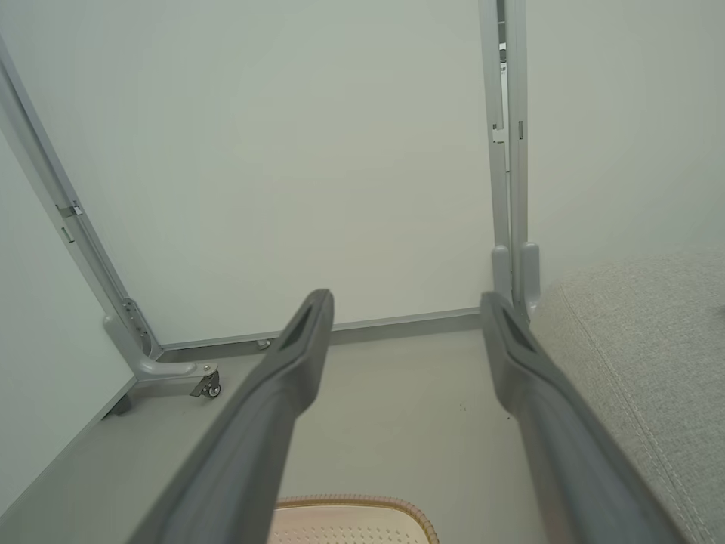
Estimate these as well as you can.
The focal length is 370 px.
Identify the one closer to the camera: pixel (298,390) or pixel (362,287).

Pixel (298,390).

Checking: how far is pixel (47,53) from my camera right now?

Approximately 29.8 in.

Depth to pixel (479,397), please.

Approximately 29.0 in.

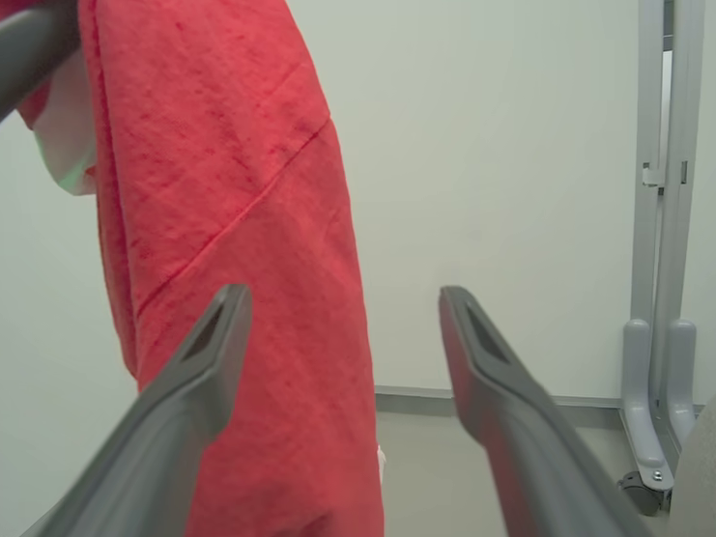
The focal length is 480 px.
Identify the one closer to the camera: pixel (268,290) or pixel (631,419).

Pixel (268,290).

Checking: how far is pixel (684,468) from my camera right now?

Approximately 20.4 in.

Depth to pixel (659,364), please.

Approximately 32.0 in.

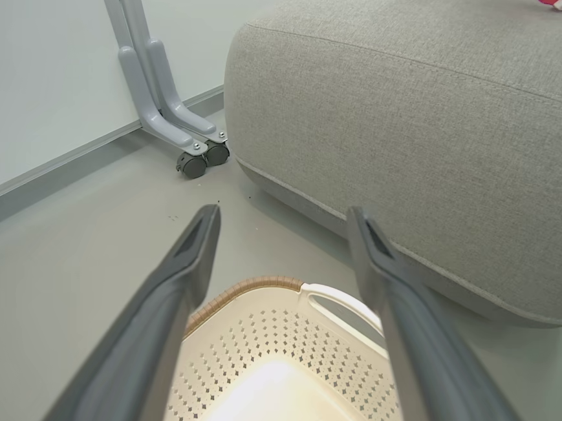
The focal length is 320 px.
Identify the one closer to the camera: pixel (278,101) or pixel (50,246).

Pixel (278,101).

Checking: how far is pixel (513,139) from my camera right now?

Approximately 10.4 in.

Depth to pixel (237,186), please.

Approximately 25.9 in.

